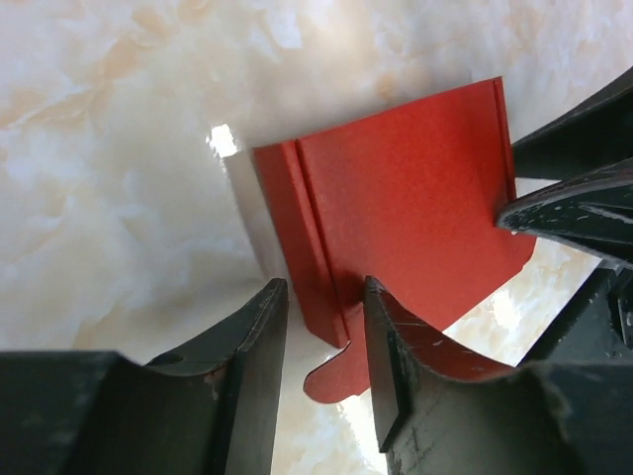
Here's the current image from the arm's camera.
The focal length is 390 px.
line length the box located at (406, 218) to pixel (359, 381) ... 6.9 cm.
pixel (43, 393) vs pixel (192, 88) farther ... Pixel (192, 88).
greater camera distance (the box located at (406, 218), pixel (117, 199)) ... The box located at (406, 218).
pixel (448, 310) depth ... 18.5 cm.
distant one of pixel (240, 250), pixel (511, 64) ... Pixel (511, 64).
